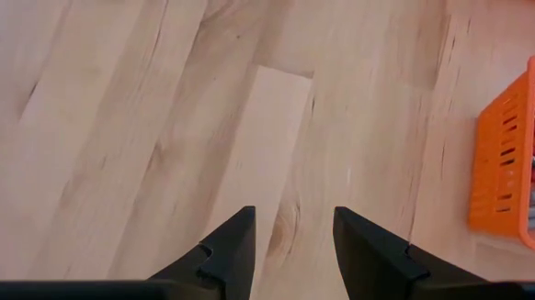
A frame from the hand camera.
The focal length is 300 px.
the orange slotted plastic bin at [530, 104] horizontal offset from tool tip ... 13.5cm to the right
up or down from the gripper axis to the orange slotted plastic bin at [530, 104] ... up
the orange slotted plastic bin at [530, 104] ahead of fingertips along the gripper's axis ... 7.2cm
